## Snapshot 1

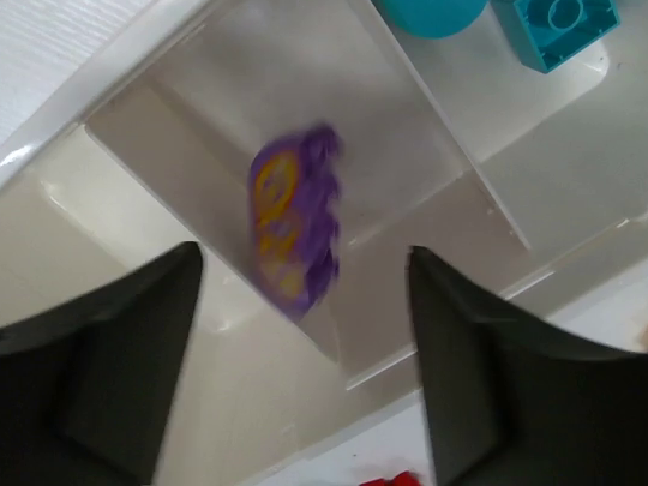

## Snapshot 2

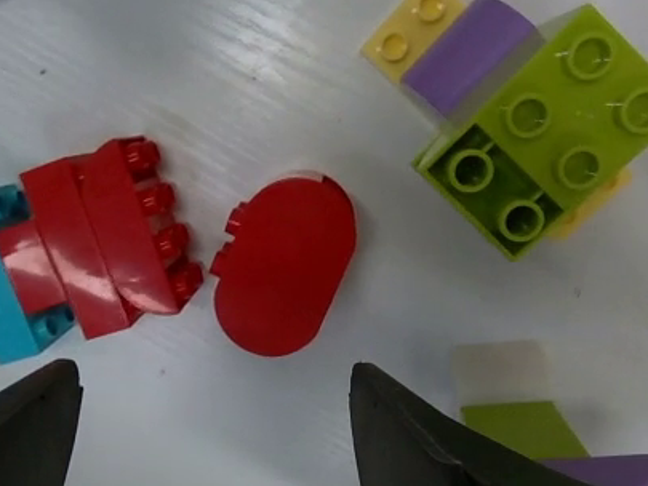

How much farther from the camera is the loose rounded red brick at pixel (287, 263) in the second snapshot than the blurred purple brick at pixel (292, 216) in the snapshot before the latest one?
3.9 cm
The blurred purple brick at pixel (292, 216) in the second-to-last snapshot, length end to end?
7.0 cm
